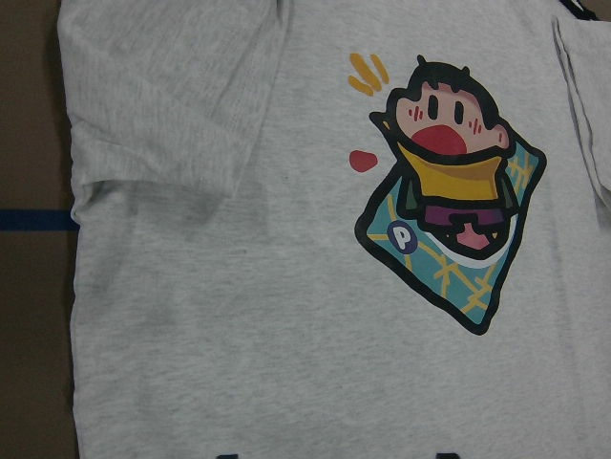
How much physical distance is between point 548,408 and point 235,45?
1.178ft

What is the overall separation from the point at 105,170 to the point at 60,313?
0.071m

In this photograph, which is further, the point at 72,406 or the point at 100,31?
the point at 100,31

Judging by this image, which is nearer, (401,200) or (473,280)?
(401,200)

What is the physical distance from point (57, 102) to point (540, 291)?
37.1 centimetres

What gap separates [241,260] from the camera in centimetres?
25.0

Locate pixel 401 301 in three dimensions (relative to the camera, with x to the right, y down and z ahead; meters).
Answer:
(0.065, 0.047, 0.301)

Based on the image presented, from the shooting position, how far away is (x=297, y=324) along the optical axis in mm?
261

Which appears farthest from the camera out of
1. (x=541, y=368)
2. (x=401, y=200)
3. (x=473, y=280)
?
(x=541, y=368)

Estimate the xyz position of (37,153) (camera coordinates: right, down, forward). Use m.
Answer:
(-0.129, -0.038, 0.214)

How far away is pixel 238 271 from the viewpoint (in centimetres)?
24.8

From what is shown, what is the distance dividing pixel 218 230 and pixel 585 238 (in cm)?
35.1

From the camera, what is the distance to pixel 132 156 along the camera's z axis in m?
0.221

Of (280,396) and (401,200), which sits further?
(401,200)

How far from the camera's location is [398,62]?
33.1 centimetres

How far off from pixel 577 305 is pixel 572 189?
0.107 m

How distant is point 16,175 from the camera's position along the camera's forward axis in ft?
0.681

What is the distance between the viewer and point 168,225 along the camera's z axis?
0.775 ft

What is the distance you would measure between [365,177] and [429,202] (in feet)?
0.192

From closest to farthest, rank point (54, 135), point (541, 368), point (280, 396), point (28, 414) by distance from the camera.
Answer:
point (28, 414), point (54, 135), point (280, 396), point (541, 368)

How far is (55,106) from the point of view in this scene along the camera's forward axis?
0.221 meters

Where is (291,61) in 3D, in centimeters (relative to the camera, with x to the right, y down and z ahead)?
(-0.9, -11.0, 28.7)

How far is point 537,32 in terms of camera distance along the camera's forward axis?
0.423 metres
